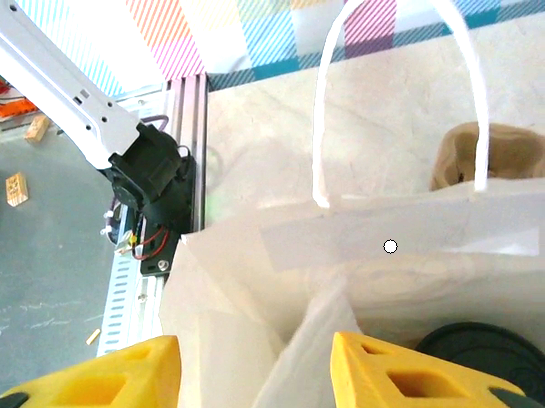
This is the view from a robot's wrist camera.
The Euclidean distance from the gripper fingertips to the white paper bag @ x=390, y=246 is 11.8 centimeters.
